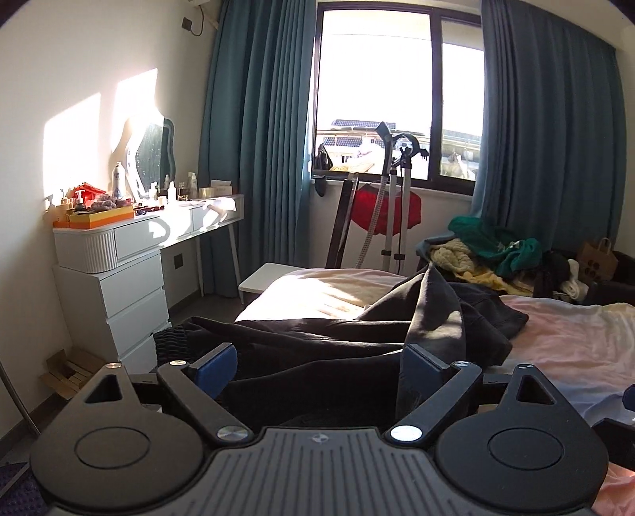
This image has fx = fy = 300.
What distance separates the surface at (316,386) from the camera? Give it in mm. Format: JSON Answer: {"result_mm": 369}
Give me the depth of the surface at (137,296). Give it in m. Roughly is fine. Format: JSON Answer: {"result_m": 1.04}
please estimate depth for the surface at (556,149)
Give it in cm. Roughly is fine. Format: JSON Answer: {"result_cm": 132}
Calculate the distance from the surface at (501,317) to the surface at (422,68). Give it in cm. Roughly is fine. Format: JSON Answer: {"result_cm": 183}
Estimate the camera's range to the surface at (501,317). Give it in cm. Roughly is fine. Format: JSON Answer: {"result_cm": 62}
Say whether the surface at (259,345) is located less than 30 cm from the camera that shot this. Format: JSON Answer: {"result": false}
